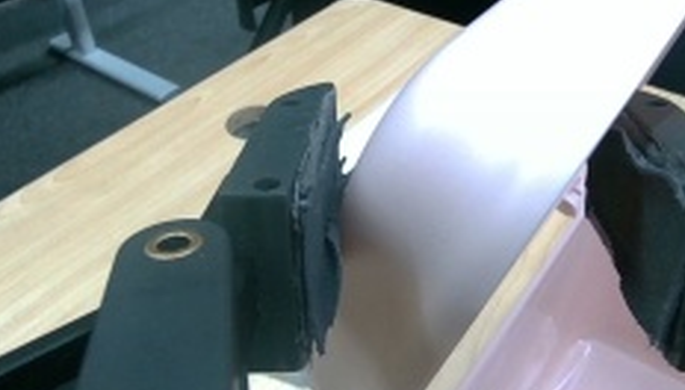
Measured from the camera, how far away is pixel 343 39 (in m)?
0.648

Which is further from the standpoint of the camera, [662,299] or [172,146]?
[172,146]

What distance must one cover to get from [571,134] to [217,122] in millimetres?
497

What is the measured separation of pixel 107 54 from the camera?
1838mm

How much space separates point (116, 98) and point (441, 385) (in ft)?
5.231

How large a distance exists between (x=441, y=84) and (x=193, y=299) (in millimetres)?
44

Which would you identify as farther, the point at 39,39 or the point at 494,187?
the point at 39,39

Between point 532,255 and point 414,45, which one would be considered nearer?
point 532,255

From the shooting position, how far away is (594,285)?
1.110 feet

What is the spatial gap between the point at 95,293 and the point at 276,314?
37.5cm

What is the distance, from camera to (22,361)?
7.2cm

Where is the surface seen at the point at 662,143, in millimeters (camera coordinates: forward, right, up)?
(85, 45, 7)

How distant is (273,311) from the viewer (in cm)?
8.5

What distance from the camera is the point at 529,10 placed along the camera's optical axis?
0.287 ft

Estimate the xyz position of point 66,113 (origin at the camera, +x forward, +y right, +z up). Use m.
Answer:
(1.731, -0.703, 0.213)

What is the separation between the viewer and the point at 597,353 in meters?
0.365

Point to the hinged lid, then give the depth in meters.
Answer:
(532,119), 0.081 meters

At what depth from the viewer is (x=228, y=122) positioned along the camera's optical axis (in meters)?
0.554
